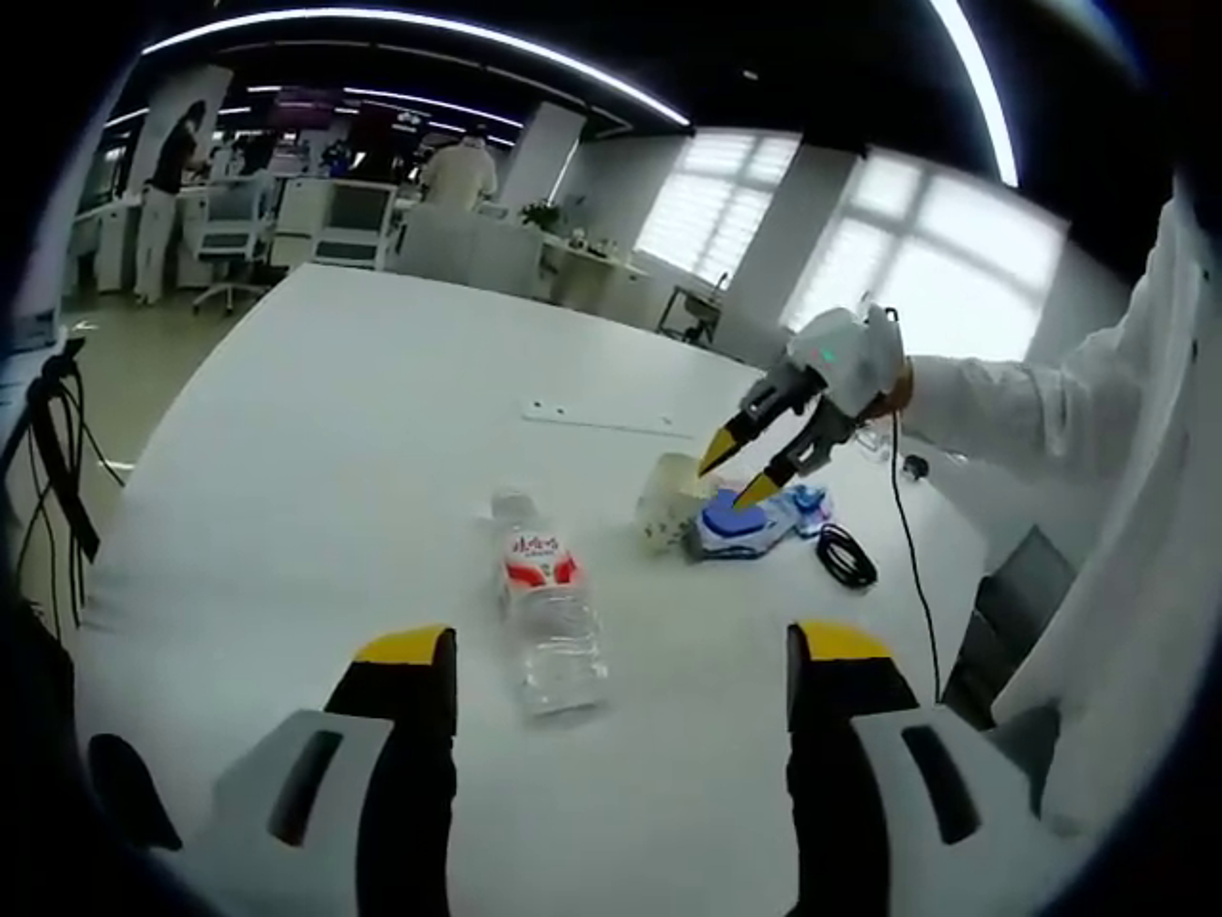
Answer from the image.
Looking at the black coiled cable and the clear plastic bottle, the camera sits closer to the clear plastic bottle.
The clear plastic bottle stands 5.7 cm high.
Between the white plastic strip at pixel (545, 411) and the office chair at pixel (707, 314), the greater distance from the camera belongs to the office chair.
